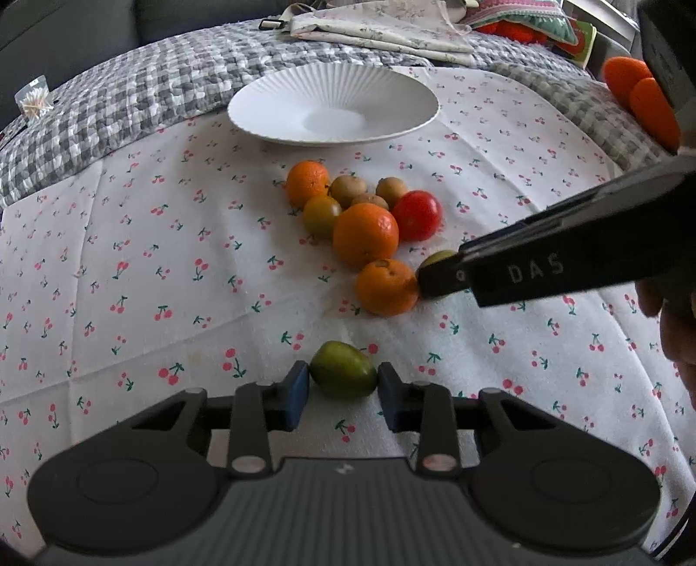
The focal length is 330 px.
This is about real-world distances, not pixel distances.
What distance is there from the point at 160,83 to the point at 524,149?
461 millimetres

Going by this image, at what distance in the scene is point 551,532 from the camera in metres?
0.035

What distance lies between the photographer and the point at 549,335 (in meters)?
0.184

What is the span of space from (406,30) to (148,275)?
573mm

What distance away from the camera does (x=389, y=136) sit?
0.756 ft

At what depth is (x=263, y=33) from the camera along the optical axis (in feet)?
1.363

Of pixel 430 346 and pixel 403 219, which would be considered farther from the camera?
pixel 403 219

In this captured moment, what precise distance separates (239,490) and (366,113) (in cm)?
36.1

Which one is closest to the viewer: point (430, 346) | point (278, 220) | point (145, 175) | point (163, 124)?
point (430, 346)

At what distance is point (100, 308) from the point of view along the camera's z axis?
0.641ft

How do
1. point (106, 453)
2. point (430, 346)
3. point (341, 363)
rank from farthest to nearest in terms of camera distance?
point (430, 346) > point (341, 363) > point (106, 453)

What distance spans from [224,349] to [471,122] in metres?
0.360

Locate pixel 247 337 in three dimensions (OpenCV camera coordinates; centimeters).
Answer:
(-5.7, 2.7, 18.5)

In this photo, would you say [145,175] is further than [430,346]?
Yes

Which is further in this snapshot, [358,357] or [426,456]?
[358,357]

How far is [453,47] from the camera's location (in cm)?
39.7

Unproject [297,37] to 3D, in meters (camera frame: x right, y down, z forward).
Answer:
(-0.067, -0.371, 0.361)

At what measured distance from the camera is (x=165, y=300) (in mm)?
200

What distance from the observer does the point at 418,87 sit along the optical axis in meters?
0.305

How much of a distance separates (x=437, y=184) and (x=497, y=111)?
20.9 centimetres

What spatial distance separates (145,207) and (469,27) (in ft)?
2.133

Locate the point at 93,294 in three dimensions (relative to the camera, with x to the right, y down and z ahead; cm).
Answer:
(-19.9, 0.2, 20.2)

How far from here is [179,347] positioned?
0.595 feet
